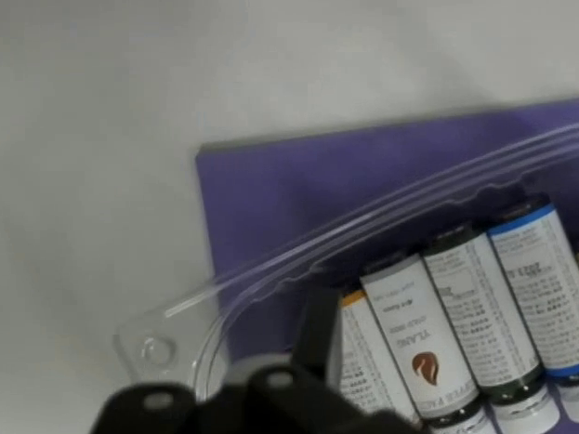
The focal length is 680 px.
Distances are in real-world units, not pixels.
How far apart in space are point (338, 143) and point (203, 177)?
0.184 feet

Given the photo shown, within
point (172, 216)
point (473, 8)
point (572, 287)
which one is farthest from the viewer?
point (172, 216)

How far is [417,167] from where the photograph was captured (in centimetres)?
24.7

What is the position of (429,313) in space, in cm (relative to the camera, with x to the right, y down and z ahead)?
(4.8, 3.3, 22.7)

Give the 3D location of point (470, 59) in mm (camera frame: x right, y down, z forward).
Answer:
(64, -56, 238)

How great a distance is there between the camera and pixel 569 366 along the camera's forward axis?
0.214m

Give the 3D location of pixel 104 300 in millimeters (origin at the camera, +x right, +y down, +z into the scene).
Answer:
(-75, 35, 296)

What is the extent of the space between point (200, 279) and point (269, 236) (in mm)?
35

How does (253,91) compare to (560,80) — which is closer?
(560,80)

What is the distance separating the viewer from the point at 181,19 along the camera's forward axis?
0.890 feet

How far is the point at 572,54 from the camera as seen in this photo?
0.226 metres

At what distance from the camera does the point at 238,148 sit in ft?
0.885

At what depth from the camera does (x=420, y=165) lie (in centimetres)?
24.7

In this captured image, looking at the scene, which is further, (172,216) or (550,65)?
(172,216)

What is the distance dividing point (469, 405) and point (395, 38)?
0.134 meters

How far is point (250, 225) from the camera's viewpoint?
27.1 centimetres

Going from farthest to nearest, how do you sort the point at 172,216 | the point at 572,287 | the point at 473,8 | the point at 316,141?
the point at 172,216 > the point at 316,141 > the point at 473,8 > the point at 572,287

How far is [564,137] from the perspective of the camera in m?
0.230

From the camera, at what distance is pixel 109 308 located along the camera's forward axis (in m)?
0.296

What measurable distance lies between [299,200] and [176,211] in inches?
2.03

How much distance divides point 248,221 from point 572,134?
0.126 metres

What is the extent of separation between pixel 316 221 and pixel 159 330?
7.2 centimetres

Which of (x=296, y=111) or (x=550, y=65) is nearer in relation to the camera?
(x=550, y=65)
